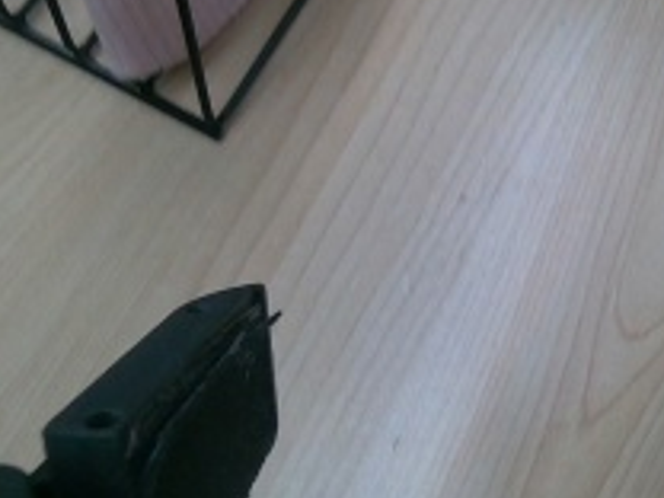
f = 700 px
The range from the camera to point (451,320) is 21.4 centimetres.
Of point (167,432) and point (579,30), the shallower in depth is point (167,432).
The distance of point (445,90) from point (579,30) is about 5.0 centimetres.
The distance from point (541,381) to point (403,339) is 4.5 centimetres.
Point (541,381) lies at roughly 20.1 centimetres from the camera.
Point (573,46) appears at a camera distance of 22.5 centimetres.
